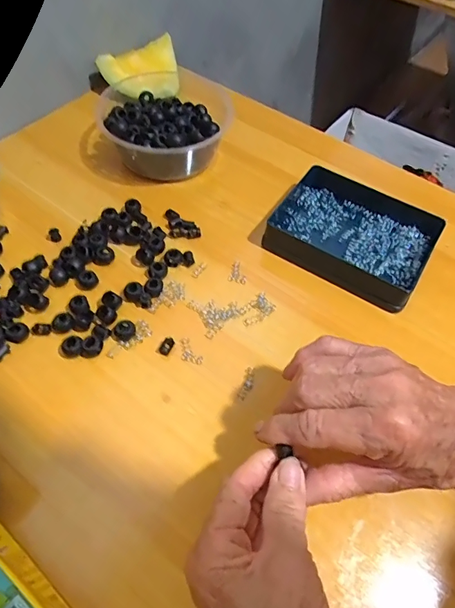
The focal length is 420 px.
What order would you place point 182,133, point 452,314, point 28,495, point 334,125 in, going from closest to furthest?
1. point 28,495
2. point 452,314
3. point 182,133
4. point 334,125

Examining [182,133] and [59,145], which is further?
[59,145]

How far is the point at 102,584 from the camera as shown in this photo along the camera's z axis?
0.259 metres

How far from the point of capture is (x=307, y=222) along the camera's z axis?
0.432 m

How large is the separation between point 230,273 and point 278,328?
2.82 inches

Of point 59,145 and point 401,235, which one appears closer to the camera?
point 401,235

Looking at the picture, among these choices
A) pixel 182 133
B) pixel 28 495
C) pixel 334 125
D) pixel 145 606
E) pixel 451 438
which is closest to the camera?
pixel 451 438

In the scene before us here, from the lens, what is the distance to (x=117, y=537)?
27.5 cm

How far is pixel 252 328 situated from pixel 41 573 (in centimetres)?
22.6

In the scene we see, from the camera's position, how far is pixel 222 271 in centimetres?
39.8

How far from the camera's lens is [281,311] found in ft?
1.237

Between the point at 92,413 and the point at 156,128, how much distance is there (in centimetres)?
29.1

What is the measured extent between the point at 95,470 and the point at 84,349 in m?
0.093

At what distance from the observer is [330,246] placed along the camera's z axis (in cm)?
41.7

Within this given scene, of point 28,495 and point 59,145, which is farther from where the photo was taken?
point 59,145

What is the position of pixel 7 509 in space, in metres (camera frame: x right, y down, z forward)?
(-0.147, 0.137, 0.279)

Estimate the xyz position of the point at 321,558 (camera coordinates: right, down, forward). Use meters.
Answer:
(0.062, 0.167, 0.275)

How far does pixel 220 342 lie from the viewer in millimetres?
356

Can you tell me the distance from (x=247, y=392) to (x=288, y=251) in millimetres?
145

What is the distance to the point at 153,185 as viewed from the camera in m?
0.457

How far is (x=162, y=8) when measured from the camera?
0.591 meters

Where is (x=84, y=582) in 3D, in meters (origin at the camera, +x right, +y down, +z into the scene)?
(-0.088, 0.172, 0.258)

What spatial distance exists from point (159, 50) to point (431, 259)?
0.441m
